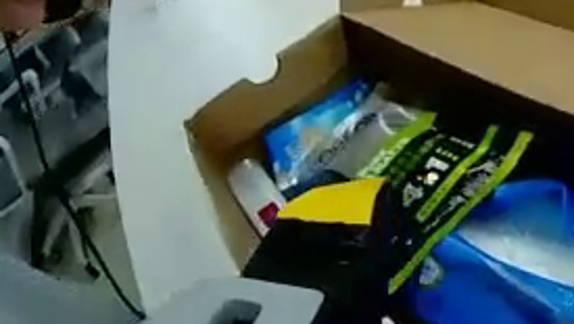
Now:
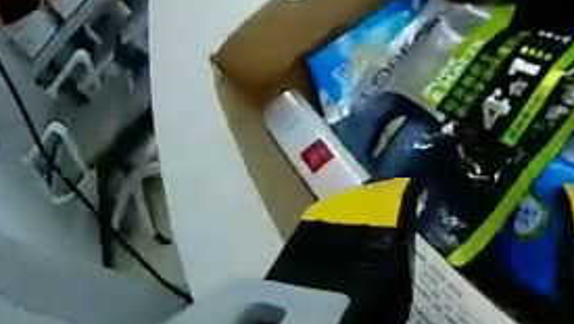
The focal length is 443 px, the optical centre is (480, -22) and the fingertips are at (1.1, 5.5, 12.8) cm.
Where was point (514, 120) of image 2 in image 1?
[425, 203]
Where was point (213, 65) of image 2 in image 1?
[187, 130]
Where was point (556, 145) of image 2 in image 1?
[452, 224]
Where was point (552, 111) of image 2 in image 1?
[453, 199]
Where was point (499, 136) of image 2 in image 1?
[413, 214]
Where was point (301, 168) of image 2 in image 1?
[257, 224]
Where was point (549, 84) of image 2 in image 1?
[453, 179]
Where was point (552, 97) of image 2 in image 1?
[454, 189]
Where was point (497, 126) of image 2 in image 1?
[412, 206]
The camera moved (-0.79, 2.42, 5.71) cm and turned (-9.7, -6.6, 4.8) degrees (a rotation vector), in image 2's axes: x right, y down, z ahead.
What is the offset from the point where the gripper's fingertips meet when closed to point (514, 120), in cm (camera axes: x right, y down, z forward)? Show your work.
Match in image 1: (425, 203)
Lens distortion: too large to triangulate
Depth by eye ≈ 16.2 cm
Right of the camera ≈ 1.3 cm
Down from the camera ≈ 5.4 cm
Offset = (right, down, depth) − fingertips = (1.3, 5.4, 16.2) − (1.1, 5.5, 12.8) = (0.2, -0.1, 3.4) cm
Between the fingers? no
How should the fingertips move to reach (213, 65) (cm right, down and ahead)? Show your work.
Match in image 1: (187, 130)
Lens distortion: too large to triangulate
Depth by eye ≈ 21.8 cm
Right of the camera ≈ -15.3 cm
Down from the camera ≈ 5.0 cm
Offset = (right, down, depth) − fingertips = (-15.3, 5.0, 21.8) − (1.1, 5.5, 12.8) = (-16.4, -0.5, 9.0) cm
Between the fingers? no
